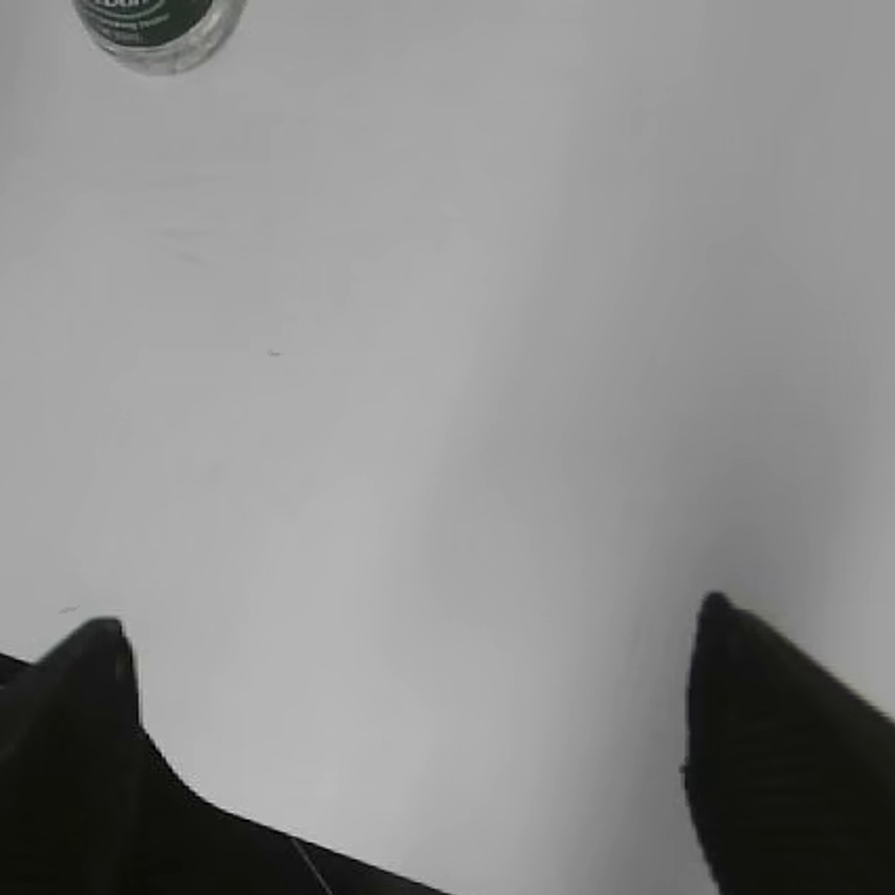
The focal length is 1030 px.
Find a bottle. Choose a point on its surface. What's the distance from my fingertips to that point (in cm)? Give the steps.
Where the fingertips would meet: pixel (412, 682), depth ≈ 12.1 cm
Bottle: pixel (158, 32), depth ≈ 39.2 cm
Forward = object depth − fingertip depth = 39.2 − 12.1 = 27.1 cm
Right of the fingertips ≈ -9.8 cm
Down from the fingertips ≈ -18.9 cm
Distance = √(forward² + right² + down²) = √(27.1² + (-9.8)² + (-18.9)²) = 34.5 cm
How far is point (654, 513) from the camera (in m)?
0.393
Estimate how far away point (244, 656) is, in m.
0.385
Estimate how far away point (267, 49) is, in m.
0.429
